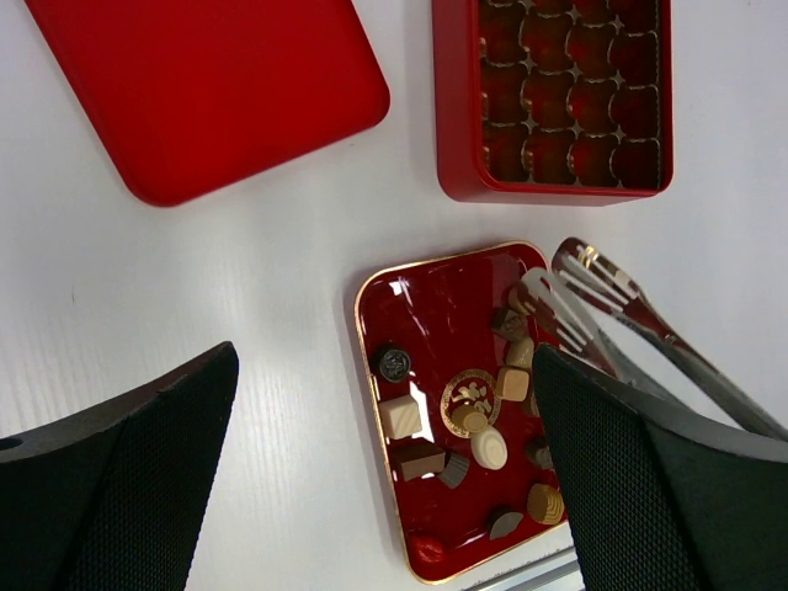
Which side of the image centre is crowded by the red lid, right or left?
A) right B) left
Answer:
B
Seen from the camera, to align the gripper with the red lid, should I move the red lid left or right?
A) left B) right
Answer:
B
